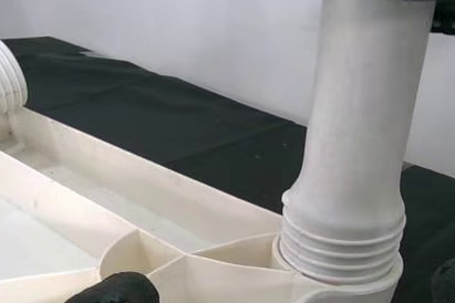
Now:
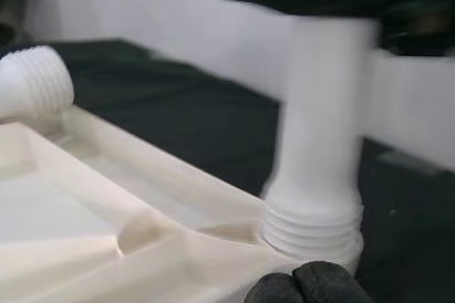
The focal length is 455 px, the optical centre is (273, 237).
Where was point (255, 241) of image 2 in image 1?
[276, 266]
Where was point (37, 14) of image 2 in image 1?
out of view
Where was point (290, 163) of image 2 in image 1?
[328, 165]
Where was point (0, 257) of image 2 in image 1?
out of view
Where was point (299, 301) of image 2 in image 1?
on the gripper
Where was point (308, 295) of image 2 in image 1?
on the gripper
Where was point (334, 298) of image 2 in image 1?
on the gripper
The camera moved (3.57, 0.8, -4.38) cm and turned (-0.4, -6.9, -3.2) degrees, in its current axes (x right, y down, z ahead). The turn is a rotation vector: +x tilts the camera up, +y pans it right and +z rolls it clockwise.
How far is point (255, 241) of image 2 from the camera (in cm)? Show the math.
Same point in image 1: (276, 266)
Lens distortion: small
Without the rotation = (276, 266) rotated by (0.4, 6.9, 3.2) degrees = (330, 265)
Shift in x = 330 - 255 = 75 px
Pixels from centre = 330 - 273 = 57 px
Depth = (focal length * move right - pixels from centre * move ahead) / shift = (455 * 3.57 - 57 * (-4.38)) / 75 = (1624.35 - (-249.66)) / 75 = 1874.01 / 75 = 25.0 cm
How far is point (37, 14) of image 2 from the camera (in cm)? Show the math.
Same point in image 1: out of view, so can't triangulate
Estimated depth: about 96.9 cm
